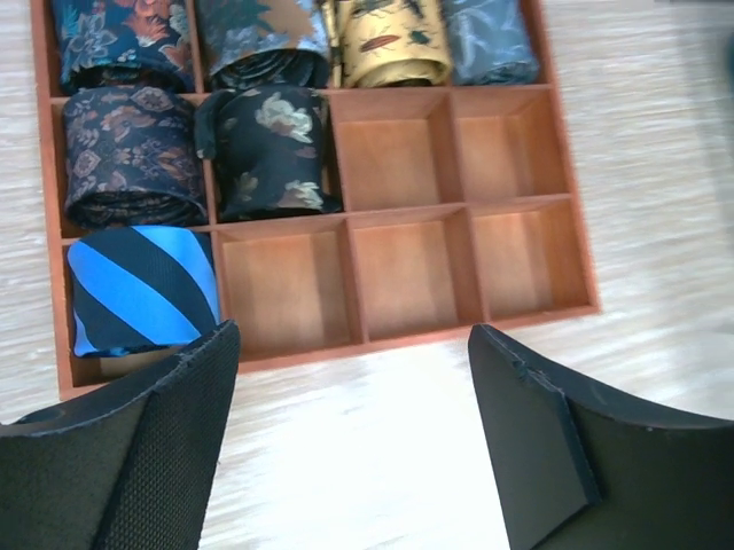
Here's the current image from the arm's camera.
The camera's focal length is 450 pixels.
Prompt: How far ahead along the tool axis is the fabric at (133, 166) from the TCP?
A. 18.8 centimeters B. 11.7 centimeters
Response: B

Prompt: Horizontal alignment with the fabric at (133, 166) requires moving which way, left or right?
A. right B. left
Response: B

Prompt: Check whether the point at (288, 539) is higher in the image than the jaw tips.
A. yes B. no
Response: B

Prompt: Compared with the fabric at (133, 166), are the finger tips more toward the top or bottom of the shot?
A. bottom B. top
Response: A

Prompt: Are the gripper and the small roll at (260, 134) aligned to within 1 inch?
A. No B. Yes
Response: A

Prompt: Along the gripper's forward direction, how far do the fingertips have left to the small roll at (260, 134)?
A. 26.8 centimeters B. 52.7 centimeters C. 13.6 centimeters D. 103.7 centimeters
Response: C

